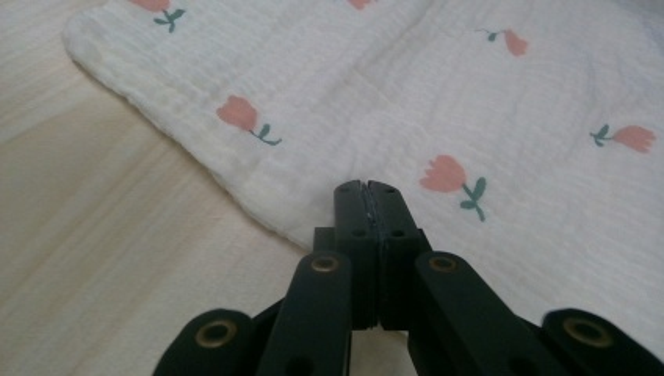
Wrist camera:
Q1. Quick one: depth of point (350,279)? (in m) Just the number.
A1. 0.07

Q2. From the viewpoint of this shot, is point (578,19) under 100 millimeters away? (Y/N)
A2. N

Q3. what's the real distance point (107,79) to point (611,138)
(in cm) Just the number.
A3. 23

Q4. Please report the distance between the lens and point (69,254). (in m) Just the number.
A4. 0.10

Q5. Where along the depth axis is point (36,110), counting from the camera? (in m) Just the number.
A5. 0.12

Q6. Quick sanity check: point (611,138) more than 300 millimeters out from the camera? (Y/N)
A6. N

